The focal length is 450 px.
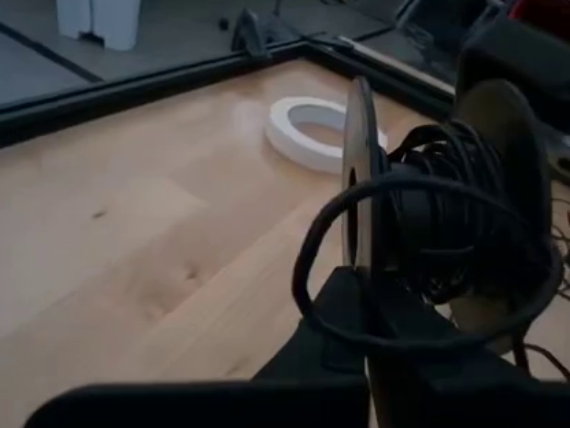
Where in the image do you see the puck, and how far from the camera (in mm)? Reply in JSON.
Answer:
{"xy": [284, 133], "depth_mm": 381}

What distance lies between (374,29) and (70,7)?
229.3cm

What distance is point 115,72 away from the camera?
84.35 inches

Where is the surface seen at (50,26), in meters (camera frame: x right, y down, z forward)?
(-1.190, -0.953, 2.348)

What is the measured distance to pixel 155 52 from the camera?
242.1 cm

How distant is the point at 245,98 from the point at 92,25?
7.302 feet

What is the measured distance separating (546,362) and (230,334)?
0.200 metres

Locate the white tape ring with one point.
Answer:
(318, 129)

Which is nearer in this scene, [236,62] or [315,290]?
[315,290]

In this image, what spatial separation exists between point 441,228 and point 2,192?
10.47 inches

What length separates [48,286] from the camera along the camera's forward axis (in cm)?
23.1

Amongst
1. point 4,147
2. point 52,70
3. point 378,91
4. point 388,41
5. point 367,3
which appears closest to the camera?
point 4,147

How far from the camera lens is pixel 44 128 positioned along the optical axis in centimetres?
32.7

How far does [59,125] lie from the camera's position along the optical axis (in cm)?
33.5

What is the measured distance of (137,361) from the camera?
21.1cm

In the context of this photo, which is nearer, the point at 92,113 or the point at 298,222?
the point at 298,222

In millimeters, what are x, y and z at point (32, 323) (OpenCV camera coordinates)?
(-116, 50, 214)

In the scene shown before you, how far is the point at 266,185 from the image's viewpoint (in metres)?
0.345

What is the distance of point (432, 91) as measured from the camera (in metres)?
0.571
